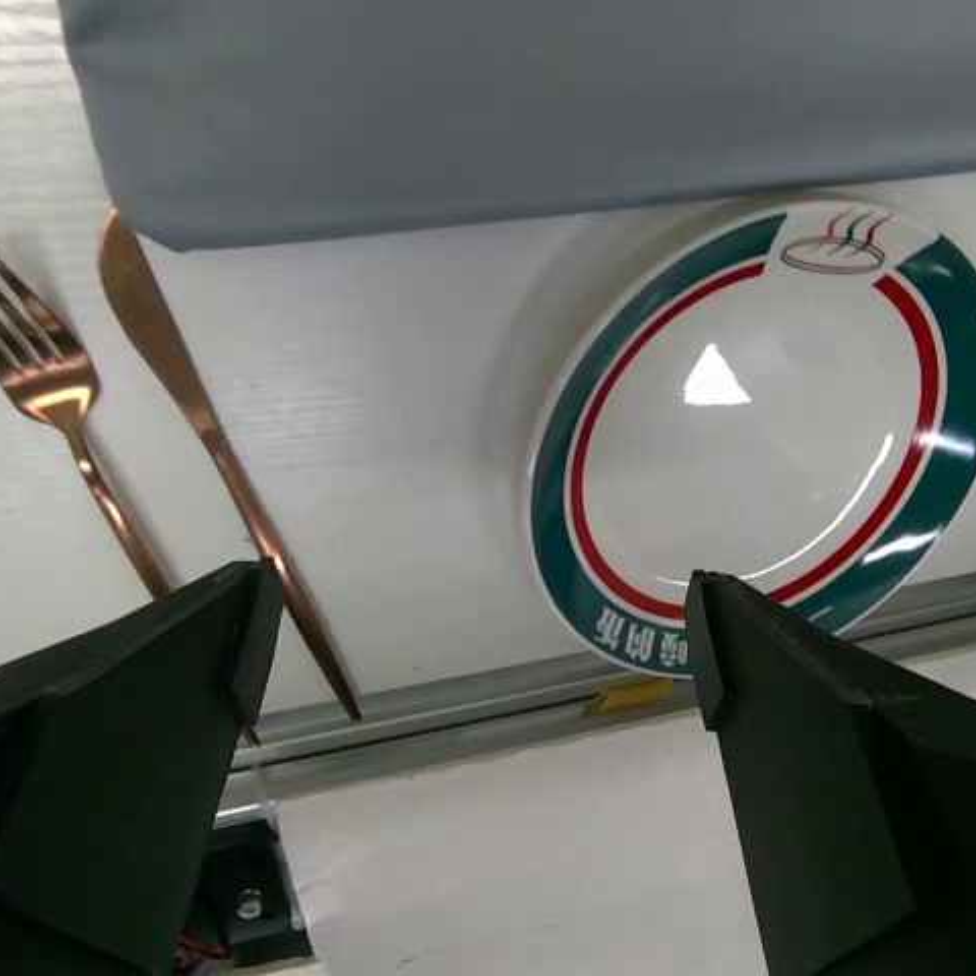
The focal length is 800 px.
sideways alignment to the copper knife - Left by 108 millimeters
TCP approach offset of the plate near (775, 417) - 145 millimeters
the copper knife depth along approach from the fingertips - 116 millimeters
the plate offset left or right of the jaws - Right by 110 millimeters
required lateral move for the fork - Left
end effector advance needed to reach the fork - 100 millimeters
